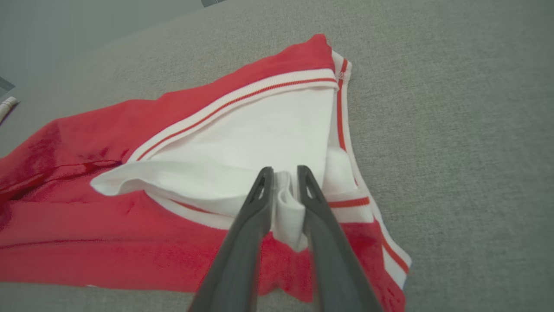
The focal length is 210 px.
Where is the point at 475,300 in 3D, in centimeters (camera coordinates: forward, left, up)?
(10.2, -10.0, -7.4)

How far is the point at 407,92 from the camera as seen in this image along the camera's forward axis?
15.6cm

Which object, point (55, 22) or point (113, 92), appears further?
point (55, 22)

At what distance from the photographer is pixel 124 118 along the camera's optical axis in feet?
0.692

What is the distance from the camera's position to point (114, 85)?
0.870 ft

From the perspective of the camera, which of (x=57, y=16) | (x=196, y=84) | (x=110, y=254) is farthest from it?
(x=57, y=16)

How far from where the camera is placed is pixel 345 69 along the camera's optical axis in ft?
0.572

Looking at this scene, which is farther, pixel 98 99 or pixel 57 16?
pixel 57 16

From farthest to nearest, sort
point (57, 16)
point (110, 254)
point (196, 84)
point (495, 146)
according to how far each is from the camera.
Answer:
1. point (57, 16)
2. point (196, 84)
3. point (110, 254)
4. point (495, 146)

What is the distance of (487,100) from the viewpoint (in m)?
0.139

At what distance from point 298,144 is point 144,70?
0.783ft

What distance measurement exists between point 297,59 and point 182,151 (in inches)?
4.61

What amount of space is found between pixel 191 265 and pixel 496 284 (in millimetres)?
173

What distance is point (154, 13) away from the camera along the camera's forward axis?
59.0 cm

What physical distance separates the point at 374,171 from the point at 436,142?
0.145ft

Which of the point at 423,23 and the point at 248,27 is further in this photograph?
the point at 248,27

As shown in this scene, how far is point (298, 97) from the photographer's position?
0.153 metres

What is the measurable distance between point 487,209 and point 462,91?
0.273ft

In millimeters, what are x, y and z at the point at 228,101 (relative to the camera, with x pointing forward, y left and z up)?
(172, 39, 43)

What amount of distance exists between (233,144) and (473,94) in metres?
0.172

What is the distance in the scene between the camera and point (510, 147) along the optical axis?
0.406ft

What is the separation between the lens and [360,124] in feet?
0.506

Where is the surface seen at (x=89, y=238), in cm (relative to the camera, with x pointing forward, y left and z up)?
(16.0, 14.5, -6.5)
